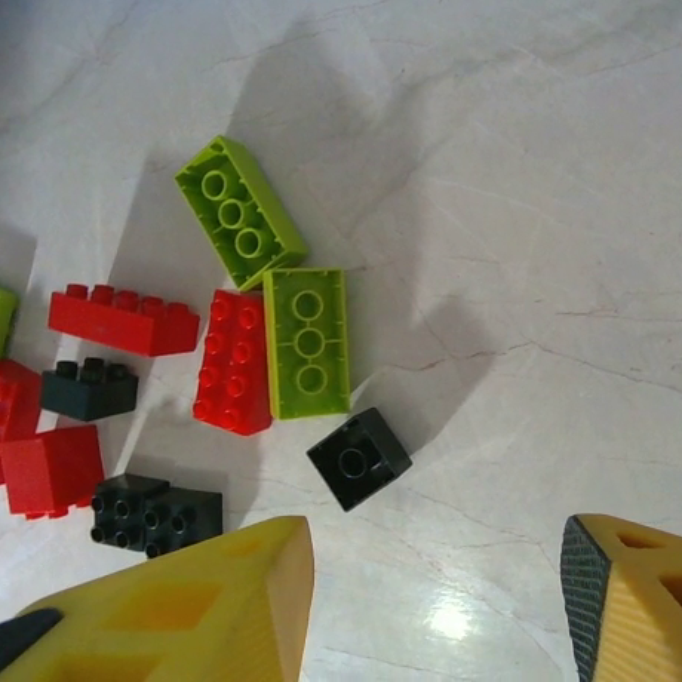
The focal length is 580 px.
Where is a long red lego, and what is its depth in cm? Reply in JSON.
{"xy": [120, 319], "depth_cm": 27.0}
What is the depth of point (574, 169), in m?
0.237
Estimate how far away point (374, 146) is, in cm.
26.2
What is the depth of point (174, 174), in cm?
29.5
